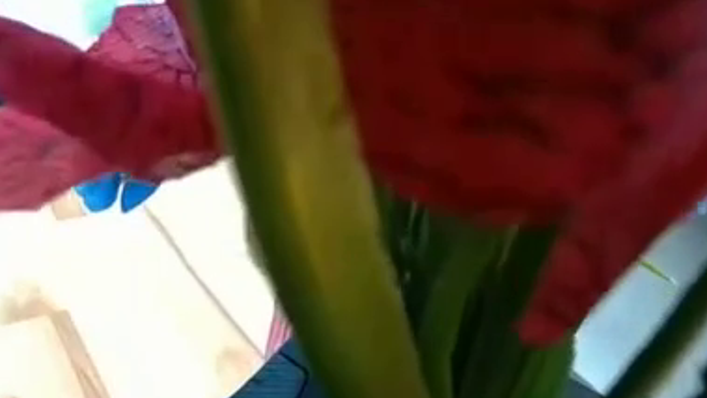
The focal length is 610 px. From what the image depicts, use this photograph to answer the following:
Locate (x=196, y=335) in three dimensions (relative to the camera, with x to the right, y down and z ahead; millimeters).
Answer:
(-103, 90, 396)

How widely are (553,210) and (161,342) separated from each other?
0.362 m

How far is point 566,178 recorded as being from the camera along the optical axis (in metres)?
0.062

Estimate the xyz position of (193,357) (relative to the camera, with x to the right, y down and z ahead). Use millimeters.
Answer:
(-101, 100, 378)

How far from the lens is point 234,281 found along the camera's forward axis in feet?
1.475

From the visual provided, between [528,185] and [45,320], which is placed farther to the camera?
[45,320]

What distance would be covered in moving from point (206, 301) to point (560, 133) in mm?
391

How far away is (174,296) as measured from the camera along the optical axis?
421mm

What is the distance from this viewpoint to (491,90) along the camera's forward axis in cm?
6.0

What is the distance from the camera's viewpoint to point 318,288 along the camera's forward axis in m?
0.054

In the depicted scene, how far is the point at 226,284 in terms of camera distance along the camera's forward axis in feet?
1.455

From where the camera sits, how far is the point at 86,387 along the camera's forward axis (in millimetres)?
341

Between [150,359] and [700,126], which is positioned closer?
[700,126]

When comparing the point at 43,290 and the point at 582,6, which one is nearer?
the point at 582,6

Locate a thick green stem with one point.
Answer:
(304, 249)

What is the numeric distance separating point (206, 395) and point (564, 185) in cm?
33.6

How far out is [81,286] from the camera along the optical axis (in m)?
0.407
